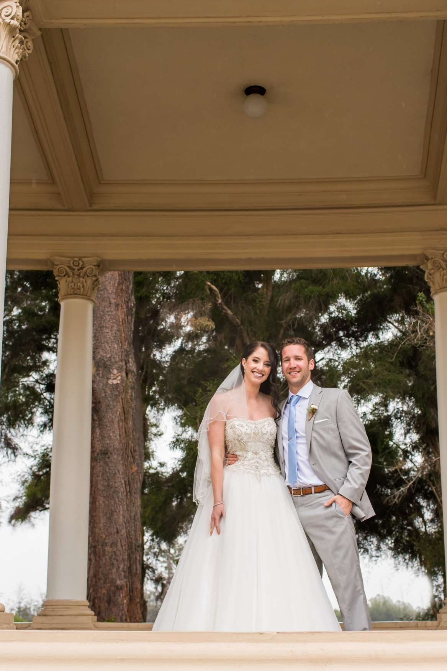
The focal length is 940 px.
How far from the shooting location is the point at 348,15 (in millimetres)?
10028

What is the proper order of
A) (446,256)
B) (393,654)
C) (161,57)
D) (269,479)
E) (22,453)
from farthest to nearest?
1. (22,453)
2. (446,256)
3. (161,57)
4. (269,479)
5. (393,654)

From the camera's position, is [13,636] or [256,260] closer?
[13,636]

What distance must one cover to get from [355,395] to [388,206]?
467 inches

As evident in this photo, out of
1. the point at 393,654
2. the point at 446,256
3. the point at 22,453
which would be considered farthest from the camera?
the point at 22,453

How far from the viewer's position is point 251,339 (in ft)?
88.9

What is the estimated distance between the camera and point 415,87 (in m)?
12.9

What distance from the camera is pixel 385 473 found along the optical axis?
25323 millimetres

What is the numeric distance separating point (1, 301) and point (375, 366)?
1801cm

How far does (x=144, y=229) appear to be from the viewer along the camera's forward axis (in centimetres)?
1494

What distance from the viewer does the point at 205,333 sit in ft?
92.8

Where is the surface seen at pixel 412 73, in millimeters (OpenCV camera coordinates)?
(2550, -3522, 12580)

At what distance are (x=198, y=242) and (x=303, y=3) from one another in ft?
18.4

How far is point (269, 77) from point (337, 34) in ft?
3.93

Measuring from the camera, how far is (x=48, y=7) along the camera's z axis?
9.93 meters

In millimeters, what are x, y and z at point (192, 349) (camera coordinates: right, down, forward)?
(-952, 414, 28475)

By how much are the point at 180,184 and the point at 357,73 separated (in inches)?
140

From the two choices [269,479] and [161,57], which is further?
[161,57]

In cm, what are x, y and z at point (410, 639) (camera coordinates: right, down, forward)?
(141, 230, 702)

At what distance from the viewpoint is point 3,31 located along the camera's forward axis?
31.1 feet

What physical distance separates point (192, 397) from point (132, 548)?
6774 millimetres

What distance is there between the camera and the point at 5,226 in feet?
30.0
